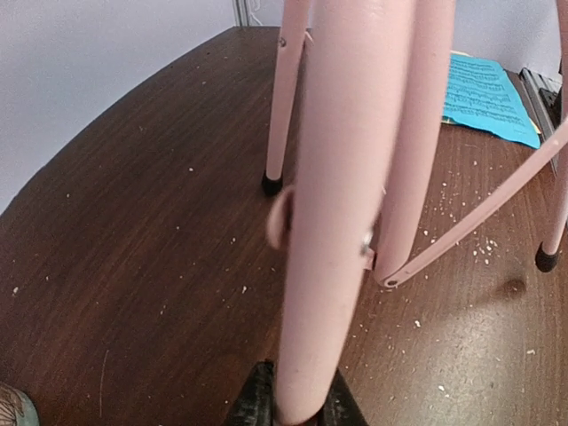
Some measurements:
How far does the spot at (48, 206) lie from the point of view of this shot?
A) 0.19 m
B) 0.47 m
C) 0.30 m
C
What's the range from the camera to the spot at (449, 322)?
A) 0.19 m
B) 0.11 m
A
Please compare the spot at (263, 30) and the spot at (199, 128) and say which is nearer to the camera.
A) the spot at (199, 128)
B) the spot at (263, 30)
A
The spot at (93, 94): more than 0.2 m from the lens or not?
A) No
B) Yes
B
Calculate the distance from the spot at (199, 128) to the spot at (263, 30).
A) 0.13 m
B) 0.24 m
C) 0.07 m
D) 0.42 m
D
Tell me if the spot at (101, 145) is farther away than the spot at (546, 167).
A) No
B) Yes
B
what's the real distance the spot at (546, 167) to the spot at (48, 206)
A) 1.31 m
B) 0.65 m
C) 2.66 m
B
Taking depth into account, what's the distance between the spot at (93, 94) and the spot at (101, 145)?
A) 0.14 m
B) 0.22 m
A
